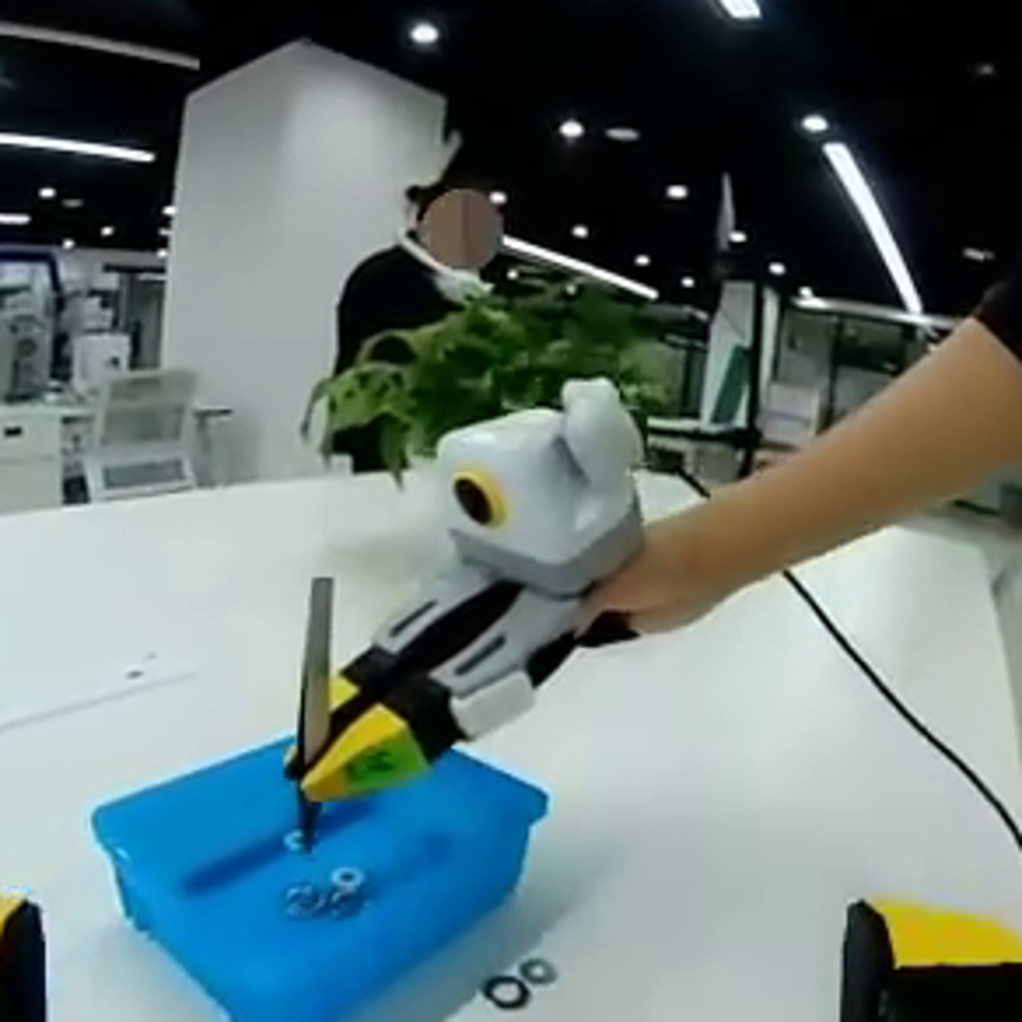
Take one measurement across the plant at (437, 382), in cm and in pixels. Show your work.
True size ≈ 38.9 cm
Opposite edges: (306, 413), (650, 332)
Size in the image = sqrt((650 - 306)^2 + (413 - 332)^2) = 353 px
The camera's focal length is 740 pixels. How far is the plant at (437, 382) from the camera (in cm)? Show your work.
Depth = focal length * true size / size in the image = 740 * 38.9 / 353 = 81.5 cm
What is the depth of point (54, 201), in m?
4.655
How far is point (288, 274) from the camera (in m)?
3.103
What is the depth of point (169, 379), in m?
2.809
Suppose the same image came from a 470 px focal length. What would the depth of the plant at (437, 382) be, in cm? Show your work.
Depth = focal length * true size / size in the image = 470 * 38.9 / 353 = 51.8 cm
